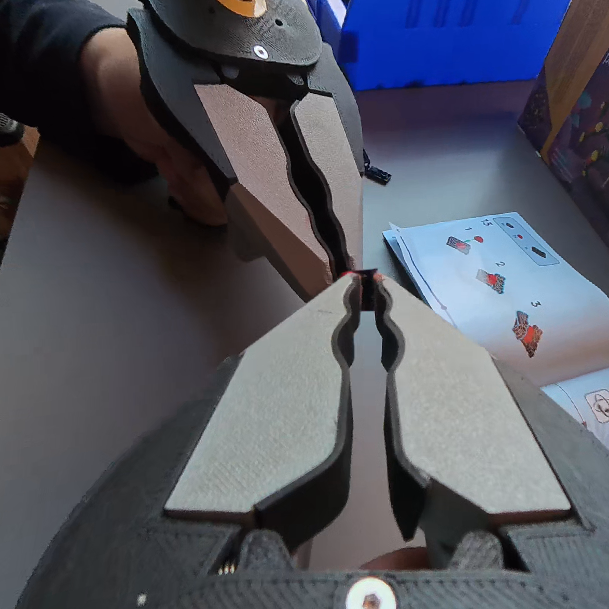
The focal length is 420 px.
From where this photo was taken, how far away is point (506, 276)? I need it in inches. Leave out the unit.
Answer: 9.0
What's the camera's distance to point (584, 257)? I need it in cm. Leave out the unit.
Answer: 25.9
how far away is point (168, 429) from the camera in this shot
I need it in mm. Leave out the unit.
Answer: 82
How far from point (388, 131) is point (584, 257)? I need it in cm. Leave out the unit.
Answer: 17.9
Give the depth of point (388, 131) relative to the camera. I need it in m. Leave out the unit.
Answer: 0.336
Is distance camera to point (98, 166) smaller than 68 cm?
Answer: yes
